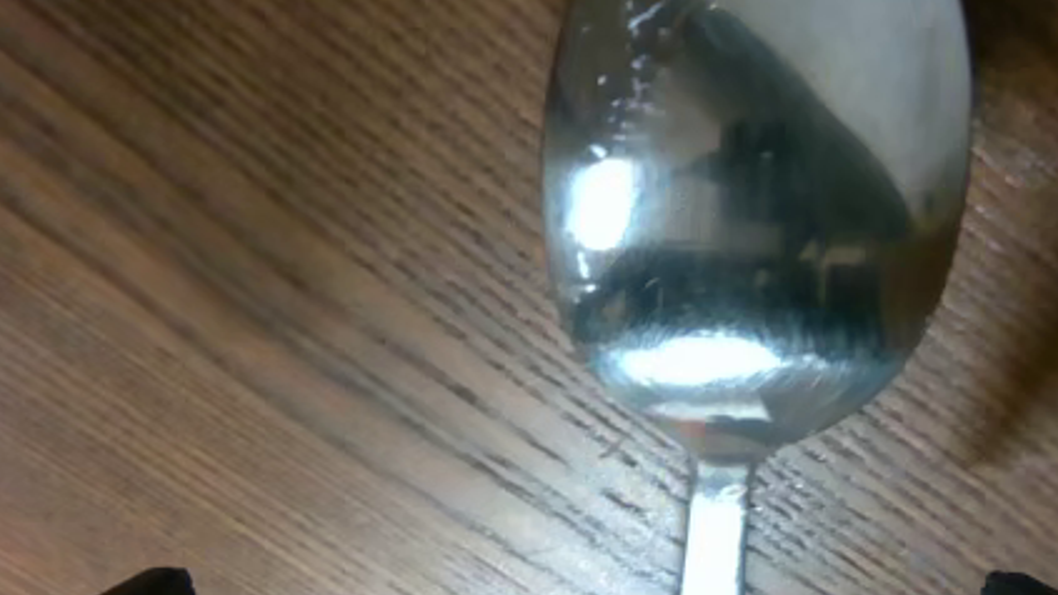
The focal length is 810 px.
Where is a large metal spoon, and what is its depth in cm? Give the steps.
Pixel: (761, 96)
Edge pixels: (561, 316), (926, 316)
Span in the image = 926 - 561 = 365 px
Real span ≈ 3.8 cm
Depth = focal length * real span / span in the image = 810 * 3.8 / 365 = 8.4 cm
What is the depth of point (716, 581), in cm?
12.2
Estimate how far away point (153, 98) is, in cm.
10.0
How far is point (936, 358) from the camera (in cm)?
10.1
